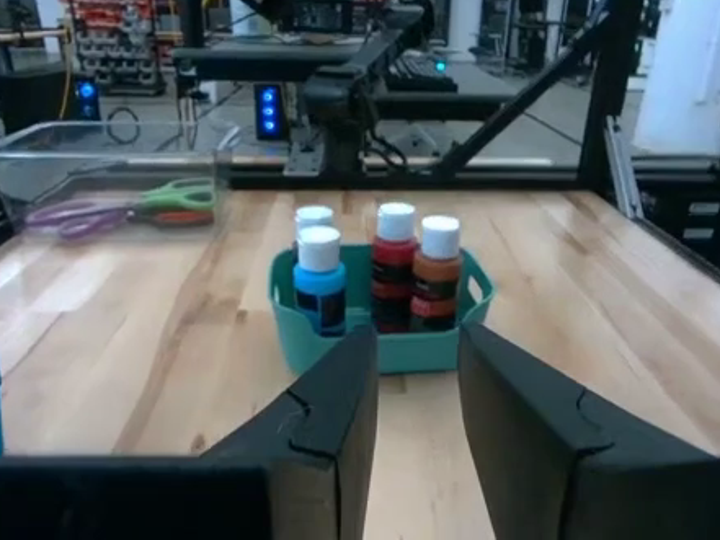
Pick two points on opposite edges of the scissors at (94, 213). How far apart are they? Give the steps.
Real span ≈ 19.2 cm
Endpoints: (27, 222), (215, 198)
Apparent span = √((215 − 27)² + (222 − 198)²) = 190 px
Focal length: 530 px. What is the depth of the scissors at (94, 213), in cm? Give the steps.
Distance from the camera = focal length × real span ÷ apparent span = 530 × 19.2 ÷ 190 = 53.6 cm
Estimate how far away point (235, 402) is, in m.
0.34
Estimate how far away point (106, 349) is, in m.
0.39
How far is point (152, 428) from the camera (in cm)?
32.0
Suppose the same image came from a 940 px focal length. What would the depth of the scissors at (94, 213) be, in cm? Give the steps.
Distance from the camera = focal length × real span ÷ apparent span = 940 × 19.2 ÷ 190 = 95.0 cm
